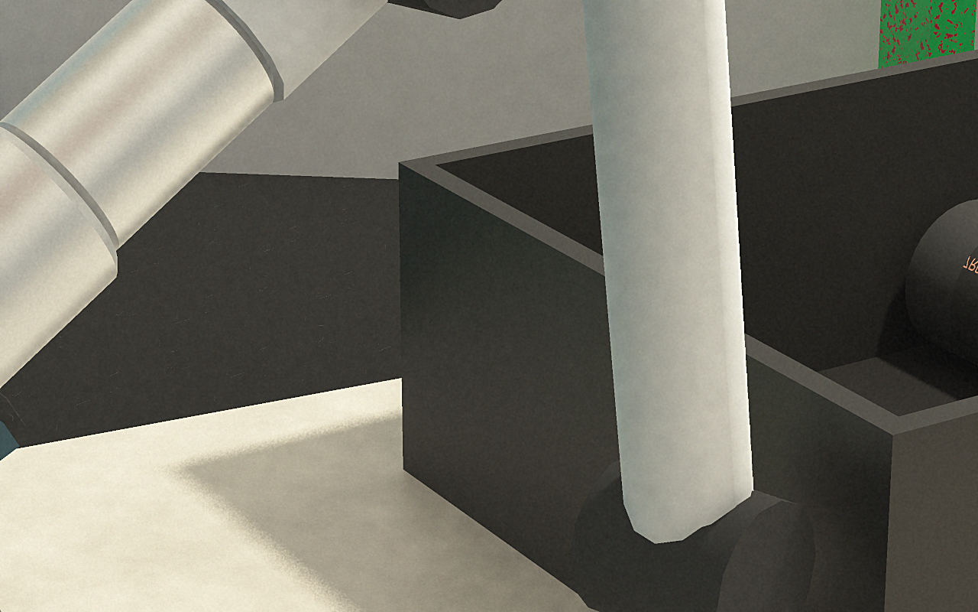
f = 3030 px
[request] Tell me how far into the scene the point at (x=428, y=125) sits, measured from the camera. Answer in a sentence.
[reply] The point at (x=428, y=125) sits about 13.5 feet away.
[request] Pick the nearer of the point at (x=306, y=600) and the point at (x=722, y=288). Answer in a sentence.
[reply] The point at (x=722, y=288) is the nearer one.
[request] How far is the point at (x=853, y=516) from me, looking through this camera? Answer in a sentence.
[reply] I'd say 4.1 feet.
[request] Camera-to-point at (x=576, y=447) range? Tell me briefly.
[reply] Looks like 4.7 feet.
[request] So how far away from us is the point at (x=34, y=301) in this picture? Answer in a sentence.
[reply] The point at (x=34, y=301) sits about 2.8 feet away.
